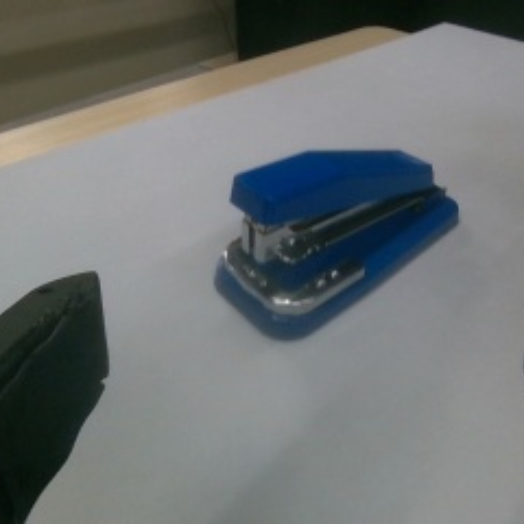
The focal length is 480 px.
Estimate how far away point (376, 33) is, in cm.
59.0
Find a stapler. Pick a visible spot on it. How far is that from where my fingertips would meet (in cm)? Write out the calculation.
Where the fingertips would meet: pixel (307, 293), depth ≈ 11.4 cm
Stapler: pixel (348, 210), depth ≈ 21.7 cm
Forward = object depth - fingertip depth = 21.7 - 11.4 = 10.3 cm
Right of the fingertips ≈ 2.8 cm
Down from the fingertips ≈ -3.1 cm
Distance = sqrt(forward^2 + right^2 + down^2) = sqrt(10.3^2 + 2.8^2 + (-3.1)^2) = 11.1 cm
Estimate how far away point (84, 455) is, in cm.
16.2
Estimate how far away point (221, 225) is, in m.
0.26
